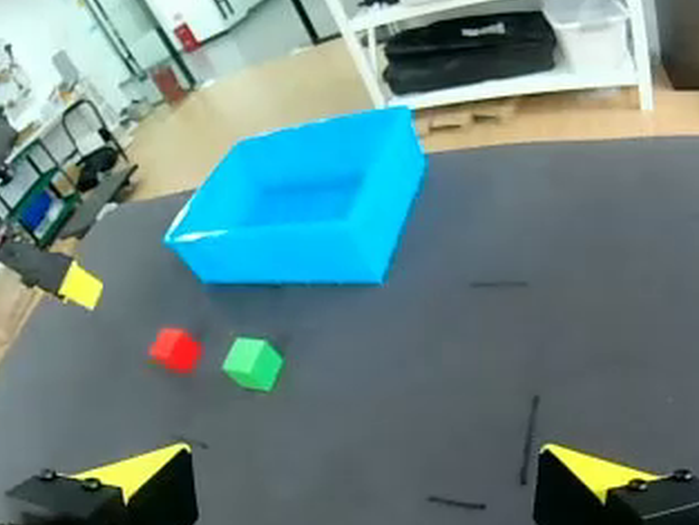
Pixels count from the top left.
camera-nearest of the spot at pixel (280,10) and the cubes at (249,365): cubes at (249,365)
estimated 3D distance, the spot at pixel (461,135) to the spot at pixel (619,499) (m): 1.91
the spot at pixel (619,499) camera range (m): 0.07
estimated depth of the spot at pixel (677,112) (m): 1.40
the spot at pixel (461,135) range from camera (m): 1.85
the spot at pixel (599,117) distance from lens (m): 1.57
the spot at pixel (523,233) camera range (m): 0.36
